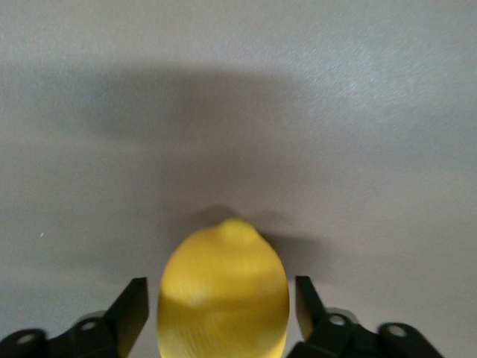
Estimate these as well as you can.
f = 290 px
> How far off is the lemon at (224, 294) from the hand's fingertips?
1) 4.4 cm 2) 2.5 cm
1
